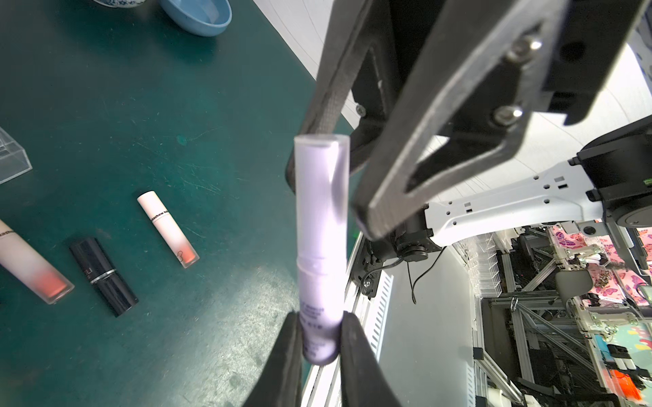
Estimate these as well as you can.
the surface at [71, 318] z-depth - 20 centimeters
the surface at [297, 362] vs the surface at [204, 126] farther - The surface at [204, 126]
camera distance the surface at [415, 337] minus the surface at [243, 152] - 13 centimeters
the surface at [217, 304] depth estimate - 28 centimeters
